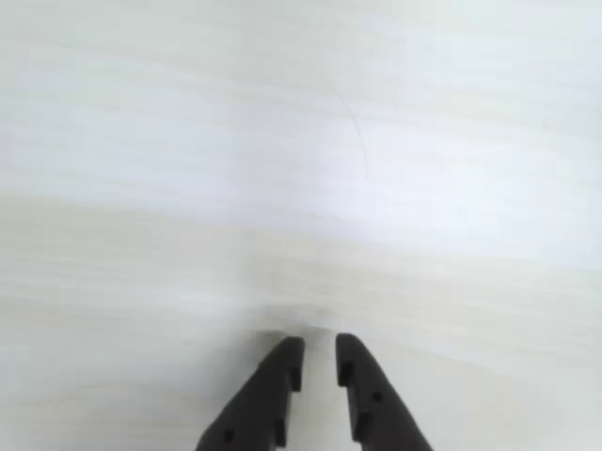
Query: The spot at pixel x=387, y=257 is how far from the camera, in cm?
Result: 12.5 centimeters
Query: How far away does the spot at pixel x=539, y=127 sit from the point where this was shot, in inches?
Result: 4.9 inches
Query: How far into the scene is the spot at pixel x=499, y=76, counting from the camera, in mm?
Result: 124 millimeters
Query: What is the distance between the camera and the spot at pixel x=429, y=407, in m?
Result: 0.131 meters
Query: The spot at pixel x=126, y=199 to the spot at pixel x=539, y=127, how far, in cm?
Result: 16.1 centimeters
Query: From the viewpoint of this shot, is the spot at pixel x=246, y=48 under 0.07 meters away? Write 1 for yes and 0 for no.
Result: 0
